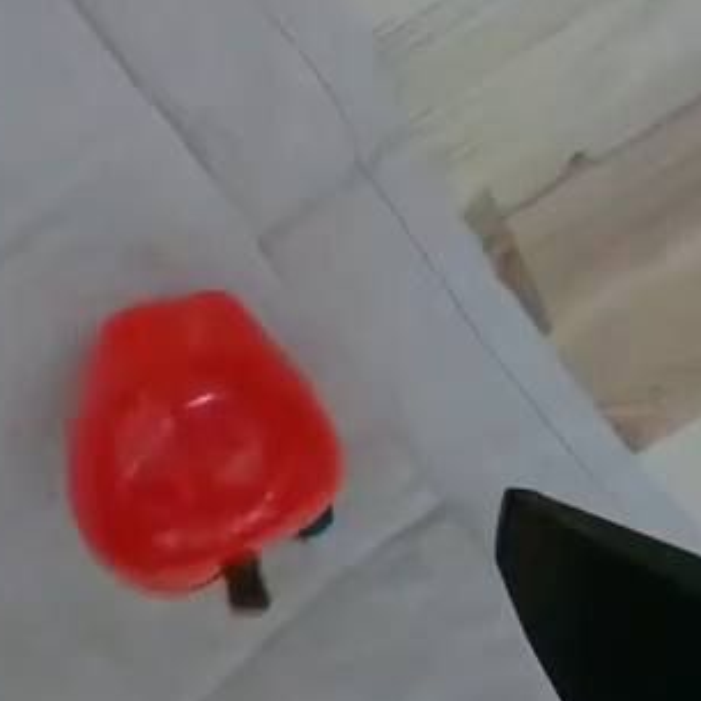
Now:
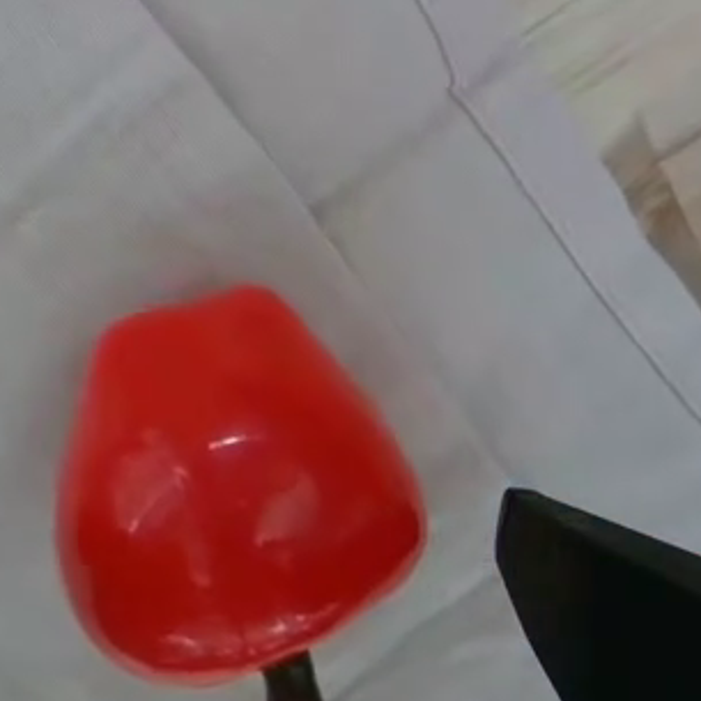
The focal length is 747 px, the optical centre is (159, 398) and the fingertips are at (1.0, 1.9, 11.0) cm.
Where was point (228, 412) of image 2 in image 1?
[201, 380]
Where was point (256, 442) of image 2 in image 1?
[221, 401]
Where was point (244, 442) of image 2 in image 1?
[213, 401]
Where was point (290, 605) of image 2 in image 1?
[245, 517]
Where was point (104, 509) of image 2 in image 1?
[109, 449]
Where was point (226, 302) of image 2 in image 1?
[199, 301]
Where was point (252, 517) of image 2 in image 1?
[218, 455]
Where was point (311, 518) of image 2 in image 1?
[261, 456]
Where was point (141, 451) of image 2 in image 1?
[136, 407]
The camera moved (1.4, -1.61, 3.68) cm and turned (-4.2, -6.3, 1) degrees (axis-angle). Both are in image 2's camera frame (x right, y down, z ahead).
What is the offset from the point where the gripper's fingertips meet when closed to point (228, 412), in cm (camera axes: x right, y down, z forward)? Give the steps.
Match in image 1: (201, 380)
Lens distortion: small
Without the rotation = (201, 380) rotated by (4.2, 6.3, -1) degrees = (284, 323)
Parallax in y = 323 - 412 = -89 px
Pixels from centre = 323 - 398 = -75 px
Depth = (focal length × move down - pixels from centre × move ahead) / parallax = (747 × (-1.61) - (-75) × 3.68) / (-89) = (-1202.67 - (-276)) / (-89) = -926.67 / (-89) = 10.4 cm
Right of the camera = (x - centre x) × depth / focal length = (228 - 159) × 10.4 / 747 = 1.0 cm
Down from the camera = (y - centre y) × depth / focal length = (412 - 398) × 10.4 / 747 = 0.2 cm
Offset = (right, down, depth) - fingertips = (1.0, 0.2, 10.4) - (1.0, 1.9, 11.0) = (0.0, -1.7, -0.6) cm
Between the fingers? maybe
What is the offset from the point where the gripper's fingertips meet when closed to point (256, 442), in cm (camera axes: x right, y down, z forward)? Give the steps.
Match in image 1: (221, 401)
Lens distortion: small
Without the rotation = (221, 401) rotated by (4.2, 6.3, -1) degrees = (305, 344)
Parallax in y = 344 - 442 = -98 px
Pixels from centre = 344 - 398 = -54 px
Depth = (focal length × move down - pixels from centre × move ahead) / parallax = (747 × (-1.61) - (-54) × 3.68) / (-98) = (-1202.67 - (-198.72)) / (-98) = -1003.95 / (-98) = 10.2 cm
Right of the camera = (x - centre x) × depth / focal length = (256 - 159) × 10.2 / 747 = 1.3 cm
Down from the camera = (y - centre y) × depth / focal length = (442 - 398) × 10.2 / 747 = 0.6 cm
Offset = (right, down, depth) - fingertips = (1.3, 0.6, 10.2) - (1.0, 1.9, 11.0) = (0.3, -1.3, -0.8) cm
Between the fingers? maybe
